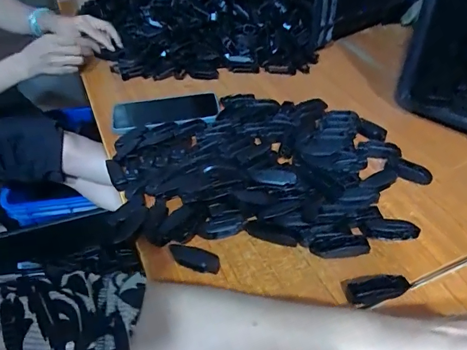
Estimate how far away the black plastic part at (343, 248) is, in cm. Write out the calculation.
Edge pixels: (310, 250), (368, 243)
Physical span ≈ 6.1 cm
Apparent span = √((368 − 310)² + (250 − 243)²) = 58 px
Focal length ≈ 390 px
Depth = focal length × physical span ÷ apparent span = 390 × 6.1 ÷ 58 = 41.0 cm
